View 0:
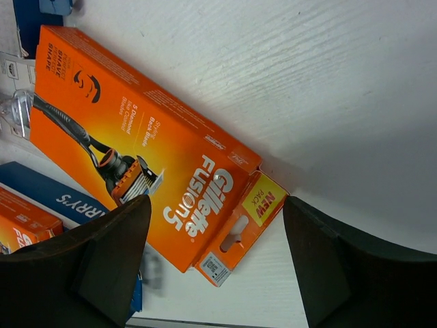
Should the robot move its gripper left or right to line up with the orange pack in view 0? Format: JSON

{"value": "left"}

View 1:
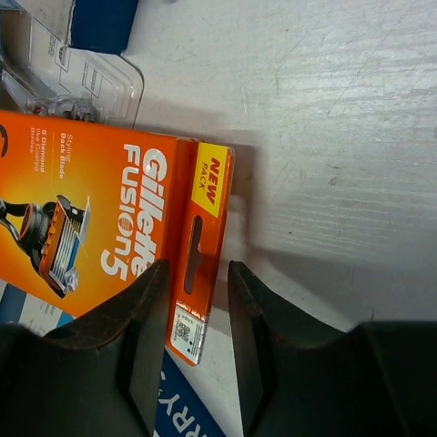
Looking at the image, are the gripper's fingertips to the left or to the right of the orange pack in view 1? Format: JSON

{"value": "right"}

